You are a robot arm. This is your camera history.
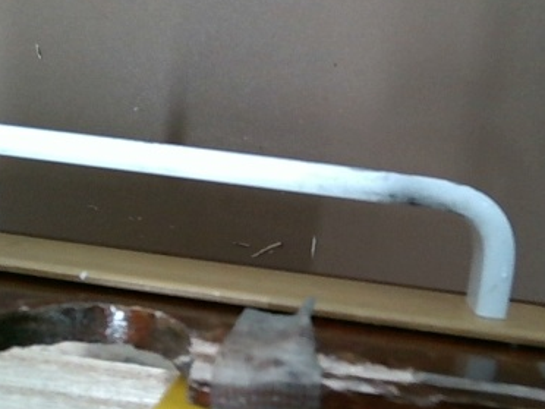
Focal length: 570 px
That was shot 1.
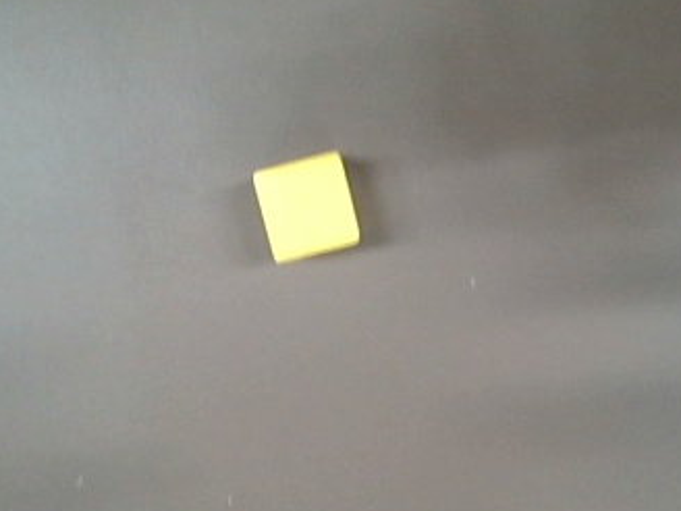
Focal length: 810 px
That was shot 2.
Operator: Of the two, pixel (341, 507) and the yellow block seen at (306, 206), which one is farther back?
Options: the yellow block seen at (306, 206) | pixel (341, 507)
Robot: pixel (341, 507)
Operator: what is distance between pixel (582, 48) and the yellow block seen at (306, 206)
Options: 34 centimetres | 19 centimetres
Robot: 19 centimetres
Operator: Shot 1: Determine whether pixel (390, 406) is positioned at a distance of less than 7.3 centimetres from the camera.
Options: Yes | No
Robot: No
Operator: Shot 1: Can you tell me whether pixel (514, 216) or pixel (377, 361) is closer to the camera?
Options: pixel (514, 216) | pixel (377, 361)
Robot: pixel (377, 361)
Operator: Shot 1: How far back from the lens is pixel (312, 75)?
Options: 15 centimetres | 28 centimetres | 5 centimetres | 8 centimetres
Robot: 28 centimetres
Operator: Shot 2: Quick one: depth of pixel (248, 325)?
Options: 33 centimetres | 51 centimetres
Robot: 51 centimetres
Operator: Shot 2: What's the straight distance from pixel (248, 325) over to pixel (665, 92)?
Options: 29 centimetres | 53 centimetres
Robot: 29 centimetres
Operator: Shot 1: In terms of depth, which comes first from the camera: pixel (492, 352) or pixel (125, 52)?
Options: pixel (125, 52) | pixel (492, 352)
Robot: pixel (492, 352)
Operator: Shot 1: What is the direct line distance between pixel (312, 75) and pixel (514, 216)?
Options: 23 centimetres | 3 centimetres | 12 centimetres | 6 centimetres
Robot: 12 centimetres
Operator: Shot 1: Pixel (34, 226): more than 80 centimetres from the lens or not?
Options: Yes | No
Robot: No
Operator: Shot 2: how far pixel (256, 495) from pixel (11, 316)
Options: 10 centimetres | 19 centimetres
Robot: 19 centimetres
